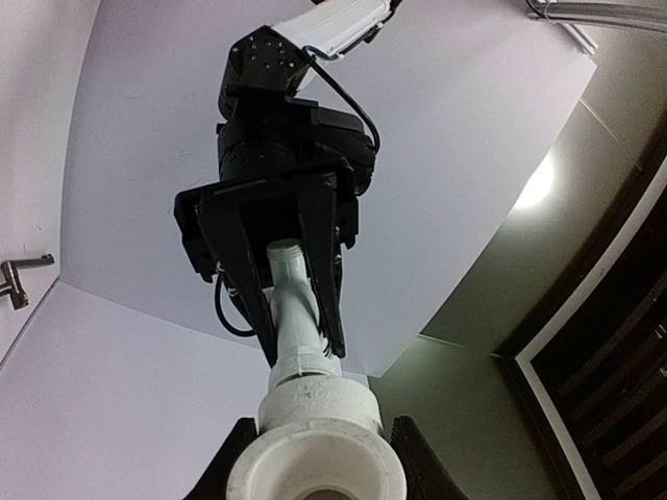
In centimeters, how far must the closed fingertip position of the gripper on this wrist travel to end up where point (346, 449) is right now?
2.5

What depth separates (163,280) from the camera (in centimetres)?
80.9

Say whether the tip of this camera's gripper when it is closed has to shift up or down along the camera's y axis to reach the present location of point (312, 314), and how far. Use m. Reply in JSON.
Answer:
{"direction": "up", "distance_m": 0.024}

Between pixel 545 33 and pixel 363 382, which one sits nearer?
pixel 545 33

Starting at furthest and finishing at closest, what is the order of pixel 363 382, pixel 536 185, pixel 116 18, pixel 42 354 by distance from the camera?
pixel 536 185 → pixel 363 382 → pixel 42 354 → pixel 116 18

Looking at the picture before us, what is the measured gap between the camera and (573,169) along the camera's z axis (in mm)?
1121

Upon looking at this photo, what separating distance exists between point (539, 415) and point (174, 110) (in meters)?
1.83

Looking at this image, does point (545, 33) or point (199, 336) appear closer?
point (545, 33)

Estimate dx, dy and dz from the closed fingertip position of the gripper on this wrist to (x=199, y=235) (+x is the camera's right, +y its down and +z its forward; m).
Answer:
(-0.071, -0.059, 0.093)

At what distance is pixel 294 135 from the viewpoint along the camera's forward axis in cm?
27.2

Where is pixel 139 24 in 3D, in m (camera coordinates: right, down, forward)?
(-0.332, -0.403, 0.492)

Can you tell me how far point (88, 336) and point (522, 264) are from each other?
1550 mm

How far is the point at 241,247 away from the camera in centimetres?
16.2

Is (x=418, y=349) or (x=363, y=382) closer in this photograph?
(x=363, y=382)

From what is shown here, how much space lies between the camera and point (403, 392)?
3.984ft

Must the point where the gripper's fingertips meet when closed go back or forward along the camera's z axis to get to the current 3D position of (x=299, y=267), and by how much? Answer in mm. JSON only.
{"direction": "forward", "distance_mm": 79}

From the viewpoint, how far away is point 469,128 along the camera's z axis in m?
0.67

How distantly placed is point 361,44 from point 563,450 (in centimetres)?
169.7

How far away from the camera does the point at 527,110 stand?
0.65 m

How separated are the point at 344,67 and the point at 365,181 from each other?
397 millimetres

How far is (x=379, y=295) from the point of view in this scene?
0.89m

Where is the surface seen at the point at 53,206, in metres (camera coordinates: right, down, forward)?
(-0.578, -0.093, 0.609)

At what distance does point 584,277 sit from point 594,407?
2.081 feet

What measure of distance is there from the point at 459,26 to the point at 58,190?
866 mm

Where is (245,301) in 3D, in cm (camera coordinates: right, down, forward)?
(-3.5, 2.2, 15.3)

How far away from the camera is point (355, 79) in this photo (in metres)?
0.60

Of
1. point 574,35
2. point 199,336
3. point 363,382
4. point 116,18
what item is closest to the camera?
point 116,18
